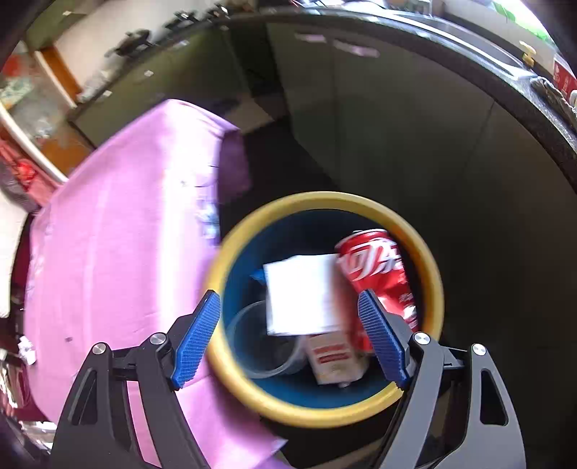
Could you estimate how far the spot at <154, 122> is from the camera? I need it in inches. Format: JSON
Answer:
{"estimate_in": 11.4}
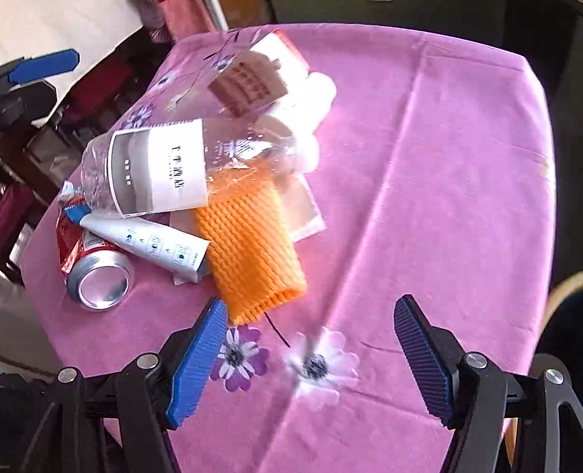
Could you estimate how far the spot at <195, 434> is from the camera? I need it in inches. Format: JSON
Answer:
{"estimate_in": 6.4}
